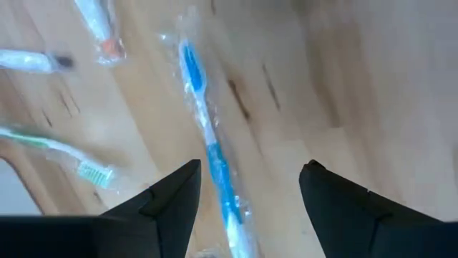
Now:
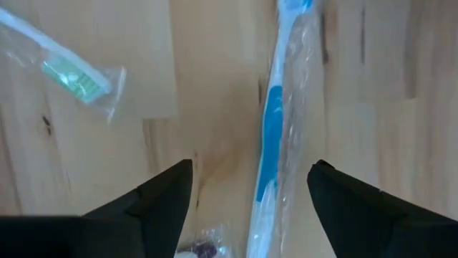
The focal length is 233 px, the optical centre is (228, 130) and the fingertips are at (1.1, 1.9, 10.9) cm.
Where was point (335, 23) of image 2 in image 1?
[243, 84]
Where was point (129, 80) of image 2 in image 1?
[121, 168]
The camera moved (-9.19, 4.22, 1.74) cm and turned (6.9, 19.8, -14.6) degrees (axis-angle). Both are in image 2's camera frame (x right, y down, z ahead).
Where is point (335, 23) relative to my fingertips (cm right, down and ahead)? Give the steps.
In image 1: (243, 84)
Lens distortion: small
Corrected for the turn = (243, 84) rotated by (-6.9, -19.8, 14.6) degrees = (170, 107)
Disparity in x = 170 - 335 = -165 px
Pixels from centre = 170 - 228 = -58 px
Depth = (focal length * move right - pixels from centre * move ahead) / disparity = (233 * (-9.19) - (-58) * 1.74) / (-165) = (-2141.27 - (-100.92)) / (-165) = -2040.35 / (-165) = 12.4 cm
Right of the camera = (x - centre x) * depth / focal length = (335 - 228) * 12.4 / 233 = 5.7 cm
Down from the camera = (y - centre y) * depth / focal length = (23 - 130) * 12.4 / 233 = -5.7 cm
From the fingertips = (right, down, depth) - fingertips = (5.7, -5.7, 12.4) - (1.1, 1.9, 10.9) = (4.6, -7.6, 1.5) cm
If I closed now, would that point be between the fingertips? no
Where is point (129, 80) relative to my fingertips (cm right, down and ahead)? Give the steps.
In image 1: (121, 168)
Lens distortion: small
Corrected for the turn = (121, 168) rotated by (-6.9, -19.8, 14.6) degrees = (-18, 163)
Disparity in x = -18 - 129 = -147 px
Pixels from centre = -18 - 228 = -246 px
Depth = (focal length * move right - pixels from centre * move ahead) / disparity = (233 * (-9.19) - (-246) * 1.74) / (-147) = (-2141.27 - (-428.04)) / (-147) = -1713.23 / (-147) = 11.7 cm
Right of the camera = (x - centre x) * depth / focal length = (129 - 228) * 11.7 / 233 = -5.0 cm
Down from the camera = (y - centre y) * depth / focal length = (80 - 130) * 11.7 / 233 = -2.5 cm
From the fingertips = (right, down, depth) - fingertips = (-5.0, -2.5, 11.7) - (1.1, 1.9, 10.9) = (-6.1, -4.4, 0.8) cm
If I closed now, would that point be between the fingertips? no
